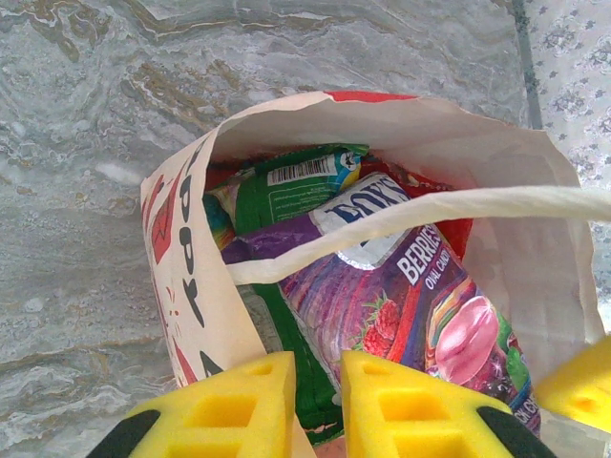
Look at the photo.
i'm wondering: would 6.9cm forward leave the fingertips short of the glossy purple packet at column 402, row 305?
1) No
2) Yes
-> 1) No
In comparison with the red packet at column 445, row 183, is the green packet at column 286, row 182 positioned left or right in the photo?
1) left
2) right
-> 1) left
To reach the green packet at column 286, row 182, does the glossy purple packet at column 402, row 305 need to go left or right, judging by the image?
1) right
2) left
-> 2) left
To reach the glossy purple packet at column 402, row 305 in this image, which way should the green packet at column 286, row 182 go vertically?
1) down
2) up
-> 1) down
With the camera as the reference point, is the glossy purple packet at column 402, row 305 closer or farther than the red packet at column 445, row 183?
1) farther
2) closer
-> 2) closer
